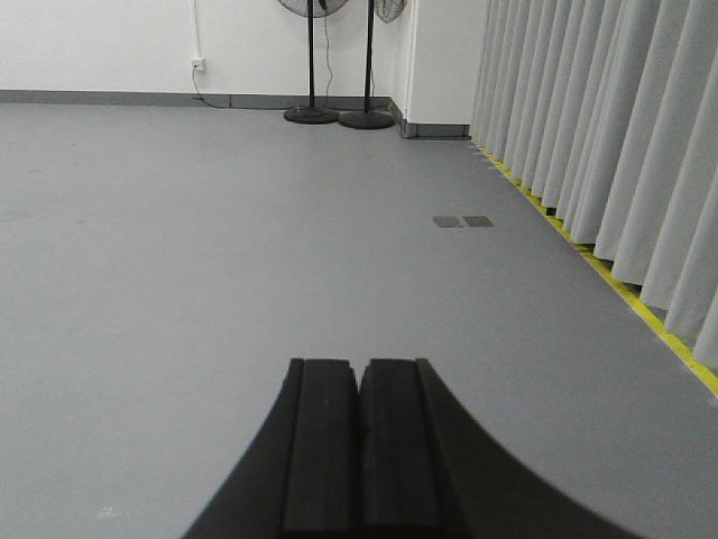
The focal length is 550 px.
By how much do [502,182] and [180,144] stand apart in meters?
1.878

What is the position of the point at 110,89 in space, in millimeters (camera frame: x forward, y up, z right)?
(4100, 1172, -1810)

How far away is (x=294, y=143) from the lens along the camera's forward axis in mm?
3426

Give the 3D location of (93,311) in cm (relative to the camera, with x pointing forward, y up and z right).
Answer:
(174.2, -19.2, -82.3)

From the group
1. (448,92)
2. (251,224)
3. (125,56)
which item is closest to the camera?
(251,224)

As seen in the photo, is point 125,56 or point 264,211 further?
point 125,56

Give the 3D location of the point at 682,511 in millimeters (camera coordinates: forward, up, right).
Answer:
(1167, -546, 674)

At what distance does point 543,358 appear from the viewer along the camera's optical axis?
1.603 m

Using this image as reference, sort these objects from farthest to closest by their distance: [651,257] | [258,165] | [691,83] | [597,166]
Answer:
[258,165]
[597,166]
[651,257]
[691,83]

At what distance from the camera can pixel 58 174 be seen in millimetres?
2809

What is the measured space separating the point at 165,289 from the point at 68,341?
0.348 m

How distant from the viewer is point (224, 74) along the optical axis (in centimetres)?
408.2

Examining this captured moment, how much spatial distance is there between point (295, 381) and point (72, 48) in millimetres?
4563

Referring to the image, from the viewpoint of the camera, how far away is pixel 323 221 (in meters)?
2.406

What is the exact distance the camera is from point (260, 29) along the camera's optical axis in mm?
3958

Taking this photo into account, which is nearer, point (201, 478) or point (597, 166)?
point (201, 478)

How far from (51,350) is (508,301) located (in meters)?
1.401

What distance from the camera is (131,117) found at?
12.608 ft

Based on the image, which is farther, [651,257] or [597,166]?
[597,166]

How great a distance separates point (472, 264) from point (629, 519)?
108.4 centimetres

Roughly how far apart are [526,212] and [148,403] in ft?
5.978

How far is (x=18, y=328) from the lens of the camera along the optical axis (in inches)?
65.15

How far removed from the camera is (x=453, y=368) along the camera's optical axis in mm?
1549
